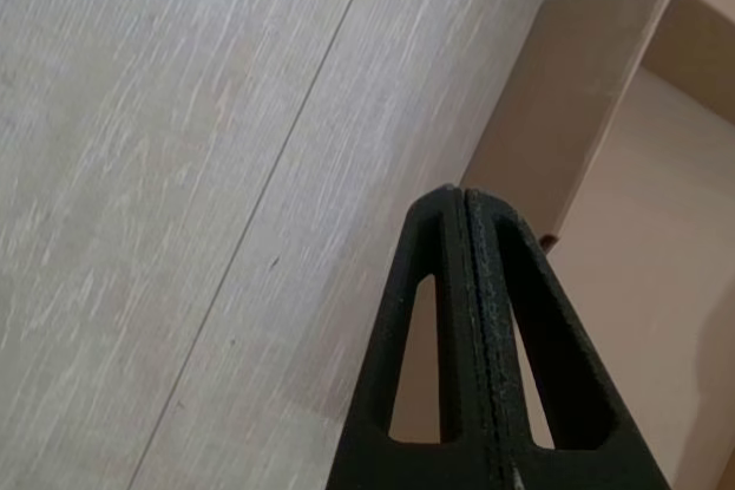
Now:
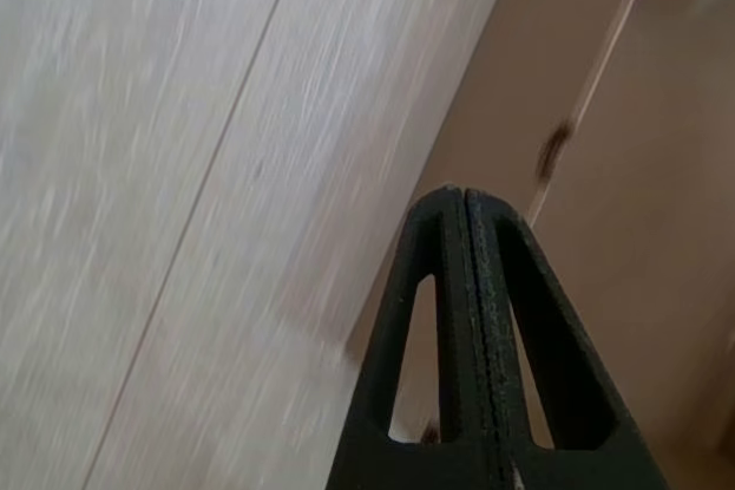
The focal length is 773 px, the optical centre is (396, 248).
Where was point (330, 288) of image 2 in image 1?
[335, 371]
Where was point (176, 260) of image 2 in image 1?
[197, 342]
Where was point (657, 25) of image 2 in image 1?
[634, 140]
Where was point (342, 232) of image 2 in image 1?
[348, 319]
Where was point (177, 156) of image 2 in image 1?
[203, 249]
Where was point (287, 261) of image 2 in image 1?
[297, 345]
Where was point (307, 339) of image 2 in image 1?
[312, 418]
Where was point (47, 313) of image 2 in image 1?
[78, 388]
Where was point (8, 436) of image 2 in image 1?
out of view
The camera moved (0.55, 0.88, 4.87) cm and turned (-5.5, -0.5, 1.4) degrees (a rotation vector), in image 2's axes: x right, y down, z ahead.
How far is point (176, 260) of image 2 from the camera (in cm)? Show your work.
In image 1: (197, 342)
Lens distortion: small
Corrected for the turn = (197, 342) rotated by (5.5, 0.5, -1.4) degrees = (207, 272)
Shift in x = 207 - 176 = 31 px
Pixels from centre = 207 - 396 = -189 px
Depth = (focal length × move right - pixels from centre × move ahead) / shift = (773 × 0.55 - (-189) × 4.87) / 31 = (425.15 - (-920.43)) / 31 = 1345.58 / 31 = 43.4 cm
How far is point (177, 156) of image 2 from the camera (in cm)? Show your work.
In image 1: (203, 249)
Lens distortion: small
Corrected for the turn = (203, 249) rotated by (5.5, 0.5, -1.4) degrees = (209, 179)
Shift in x = 209 - 177 = 32 px
Pixels from centre = 209 - 396 = -187 px
Depth = (focal length × move right - pixels from centre × move ahead) / shift = (773 × 0.55 - (-187) × 4.87) / 32 = (425.15 - (-910.69)) / 32 = 1335.84 / 32 = 41.7 cm
